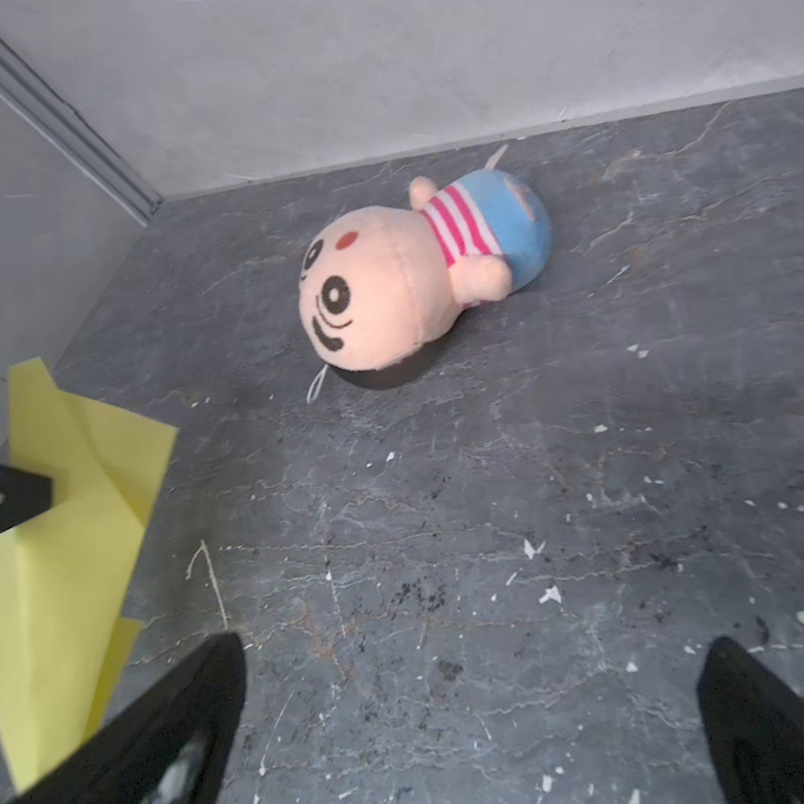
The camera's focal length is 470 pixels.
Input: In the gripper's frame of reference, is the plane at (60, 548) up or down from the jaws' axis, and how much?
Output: down by 8.6 cm
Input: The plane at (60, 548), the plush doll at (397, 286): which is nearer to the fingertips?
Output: the plush doll
